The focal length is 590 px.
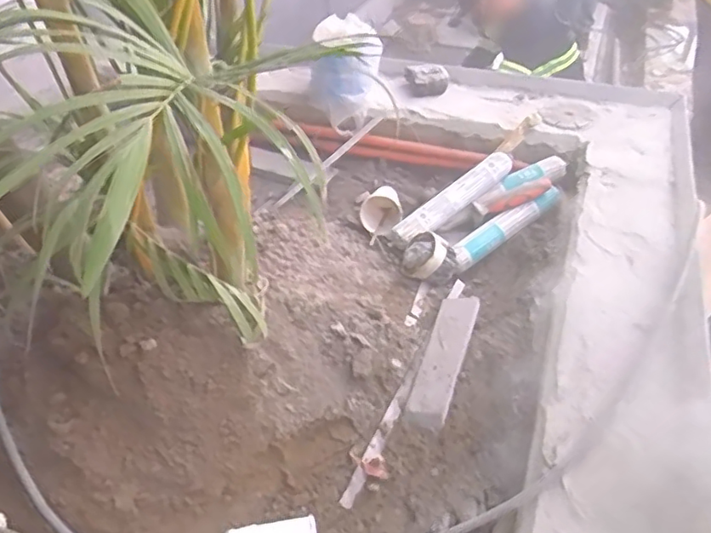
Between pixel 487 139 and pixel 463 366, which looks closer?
pixel 463 366

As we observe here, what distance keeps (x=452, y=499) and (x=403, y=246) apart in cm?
50.4

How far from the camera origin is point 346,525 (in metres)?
0.730

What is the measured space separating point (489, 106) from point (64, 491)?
1079mm

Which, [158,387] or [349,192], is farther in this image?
[349,192]

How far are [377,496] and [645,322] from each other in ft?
1.349

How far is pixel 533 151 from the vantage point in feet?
3.876

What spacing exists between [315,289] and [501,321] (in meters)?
0.303

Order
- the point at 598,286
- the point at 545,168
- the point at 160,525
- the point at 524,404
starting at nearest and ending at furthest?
1. the point at 160,525
2. the point at 524,404
3. the point at 598,286
4. the point at 545,168

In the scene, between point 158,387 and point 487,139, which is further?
point 487,139

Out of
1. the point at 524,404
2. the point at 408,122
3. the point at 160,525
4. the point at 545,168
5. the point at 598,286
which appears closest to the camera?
the point at 160,525

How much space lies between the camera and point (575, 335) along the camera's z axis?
0.770 metres

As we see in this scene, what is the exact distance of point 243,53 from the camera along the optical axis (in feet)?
2.565

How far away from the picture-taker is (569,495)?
23.44 inches

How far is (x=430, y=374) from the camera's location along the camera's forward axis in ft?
2.848

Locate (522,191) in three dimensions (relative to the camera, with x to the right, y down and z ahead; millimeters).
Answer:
(320, -142, 1129)

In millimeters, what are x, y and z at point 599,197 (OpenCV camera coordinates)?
(430, -121, 1039)

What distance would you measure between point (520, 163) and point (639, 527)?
0.791 metres

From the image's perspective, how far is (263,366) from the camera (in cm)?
76.7

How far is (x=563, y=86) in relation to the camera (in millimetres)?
1309

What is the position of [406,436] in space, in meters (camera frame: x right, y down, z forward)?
(0.070, 0.233, 0.814)

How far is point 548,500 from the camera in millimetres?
603

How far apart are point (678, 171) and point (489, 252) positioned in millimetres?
369
